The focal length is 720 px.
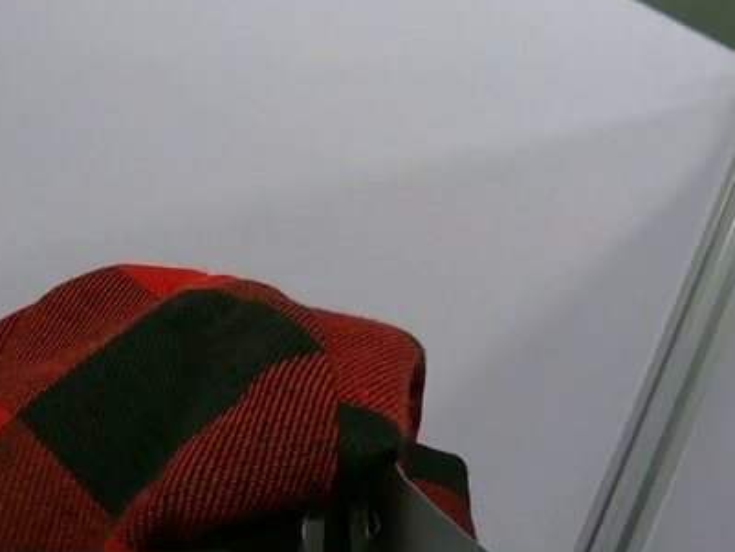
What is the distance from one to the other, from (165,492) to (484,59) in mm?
466

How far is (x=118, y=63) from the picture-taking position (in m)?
0.445

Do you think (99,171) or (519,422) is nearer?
(99,171)

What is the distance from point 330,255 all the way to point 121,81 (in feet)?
0.549

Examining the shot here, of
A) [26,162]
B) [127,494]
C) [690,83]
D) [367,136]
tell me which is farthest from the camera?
[690,83]

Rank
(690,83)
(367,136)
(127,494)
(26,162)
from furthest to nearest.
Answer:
(690,83), (367,136), (26,162), (127,494)

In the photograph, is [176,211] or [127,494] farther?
[176,211]

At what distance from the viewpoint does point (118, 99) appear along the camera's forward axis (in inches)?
17.52

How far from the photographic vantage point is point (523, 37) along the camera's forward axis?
51.1cm

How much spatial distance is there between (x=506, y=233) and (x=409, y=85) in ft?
0.394

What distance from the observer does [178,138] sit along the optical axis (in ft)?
1.488

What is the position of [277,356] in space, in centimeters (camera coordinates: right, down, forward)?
(-1.3, 1.1, 10.0)

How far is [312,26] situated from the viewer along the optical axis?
47.5cm

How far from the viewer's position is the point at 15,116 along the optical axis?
1.411 feet

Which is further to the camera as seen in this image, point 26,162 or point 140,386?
point 26,162

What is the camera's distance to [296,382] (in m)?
0.096

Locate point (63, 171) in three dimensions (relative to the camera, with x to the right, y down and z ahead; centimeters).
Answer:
(-18.5, -6.3, 43.6)

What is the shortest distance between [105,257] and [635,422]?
387 millimetres

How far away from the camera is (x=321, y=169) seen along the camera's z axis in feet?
1.560

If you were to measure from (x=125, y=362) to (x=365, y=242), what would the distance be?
0.376 metres

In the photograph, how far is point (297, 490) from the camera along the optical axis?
0.290ft

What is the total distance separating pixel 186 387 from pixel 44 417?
2.1 cm

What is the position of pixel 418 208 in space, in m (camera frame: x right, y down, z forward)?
(0.034, -0.045, 0.491)
